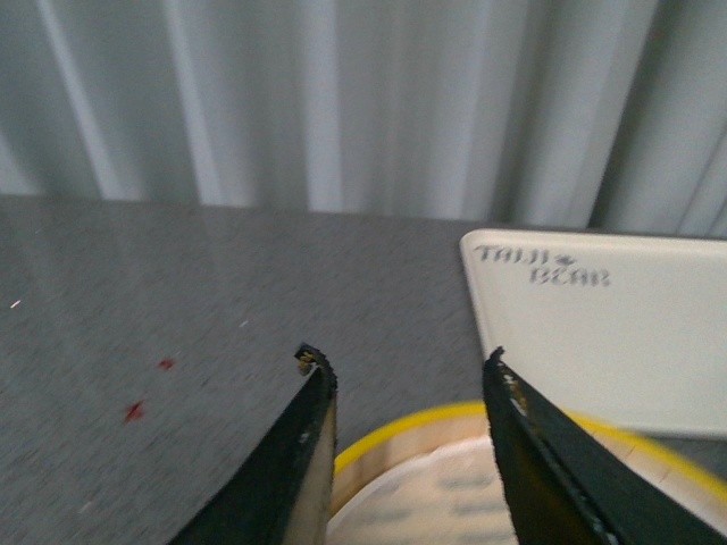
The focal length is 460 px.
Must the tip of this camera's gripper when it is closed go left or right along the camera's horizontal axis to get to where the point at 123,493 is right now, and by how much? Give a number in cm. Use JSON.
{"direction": "left", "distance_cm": 14.1}

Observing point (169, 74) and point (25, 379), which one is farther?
point (169, 74)

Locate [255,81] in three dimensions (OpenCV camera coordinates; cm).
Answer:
(-12.1, -22.3, 50.7)

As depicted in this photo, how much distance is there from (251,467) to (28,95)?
0.671 metres

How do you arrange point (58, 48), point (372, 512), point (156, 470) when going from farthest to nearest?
point (58, 48)
point (156, 470)
point (372, 512)

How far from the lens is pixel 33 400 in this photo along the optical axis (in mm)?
302

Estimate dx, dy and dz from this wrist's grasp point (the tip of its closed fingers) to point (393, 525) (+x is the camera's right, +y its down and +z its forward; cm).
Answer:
(0.5, 9.3, 10.8)

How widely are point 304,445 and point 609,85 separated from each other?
1.717 ft

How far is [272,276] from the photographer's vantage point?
0.455 m

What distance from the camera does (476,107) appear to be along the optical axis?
498 mm

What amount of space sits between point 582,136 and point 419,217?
20.7cm

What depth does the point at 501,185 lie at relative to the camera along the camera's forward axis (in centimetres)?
56.2

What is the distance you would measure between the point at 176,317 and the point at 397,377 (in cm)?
19.7

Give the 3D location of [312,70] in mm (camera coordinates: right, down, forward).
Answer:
(-55, -228, 493)

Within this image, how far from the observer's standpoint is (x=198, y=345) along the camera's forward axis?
35.8 centimetres

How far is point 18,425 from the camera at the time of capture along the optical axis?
284mm

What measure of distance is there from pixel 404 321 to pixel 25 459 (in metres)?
0.276

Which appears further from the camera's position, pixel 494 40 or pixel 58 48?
pixel 58 48

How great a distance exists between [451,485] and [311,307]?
22.0 cm

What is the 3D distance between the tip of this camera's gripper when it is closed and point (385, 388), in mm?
229

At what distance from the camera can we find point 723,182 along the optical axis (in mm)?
517

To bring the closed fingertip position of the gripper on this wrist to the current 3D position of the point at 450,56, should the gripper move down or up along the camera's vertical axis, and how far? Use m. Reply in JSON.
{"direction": "up", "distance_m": 0.255}

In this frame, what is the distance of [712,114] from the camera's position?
470 millimetres

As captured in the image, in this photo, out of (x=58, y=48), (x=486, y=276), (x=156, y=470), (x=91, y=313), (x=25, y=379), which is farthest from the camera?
(x=58, y=48)

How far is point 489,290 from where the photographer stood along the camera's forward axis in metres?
0.435

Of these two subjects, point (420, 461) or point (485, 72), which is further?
point (485, 72)

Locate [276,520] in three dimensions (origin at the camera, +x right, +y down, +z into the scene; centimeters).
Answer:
(-1.1, 3.2, 5.9)
